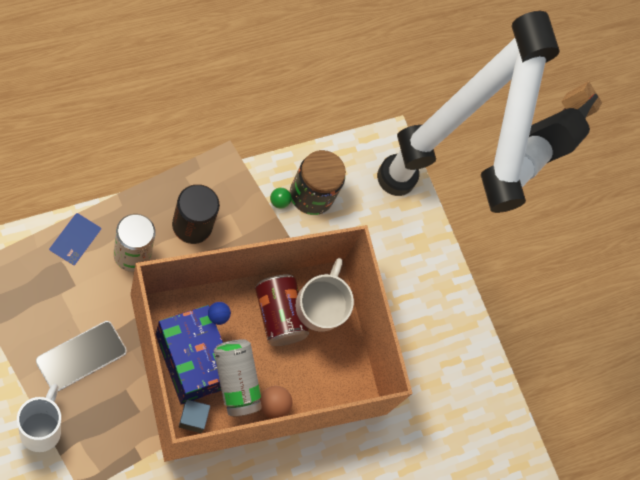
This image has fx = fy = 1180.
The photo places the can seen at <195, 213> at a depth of 6.7 feet.
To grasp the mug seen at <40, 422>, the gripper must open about 0.2 feet.
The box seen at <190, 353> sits 6.4 feet from the camera.
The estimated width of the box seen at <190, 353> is 0.3 feet.
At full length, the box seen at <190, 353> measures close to 0.5 feet.
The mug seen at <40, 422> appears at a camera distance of 6.4 feet.
